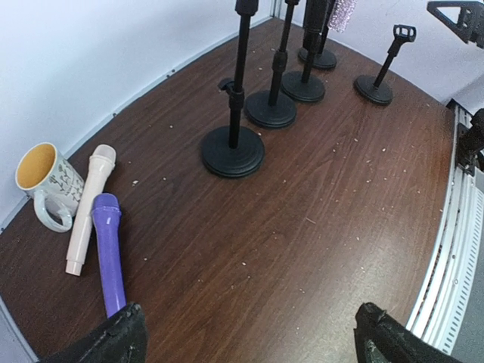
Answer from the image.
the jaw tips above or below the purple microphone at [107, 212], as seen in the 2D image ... below
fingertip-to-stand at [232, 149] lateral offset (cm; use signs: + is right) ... -3.3
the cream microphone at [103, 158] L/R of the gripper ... left
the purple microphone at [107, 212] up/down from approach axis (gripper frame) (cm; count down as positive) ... 8.9
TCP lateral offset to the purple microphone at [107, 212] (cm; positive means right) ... -22.1
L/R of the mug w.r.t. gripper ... left
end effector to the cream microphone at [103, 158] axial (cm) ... 31.6
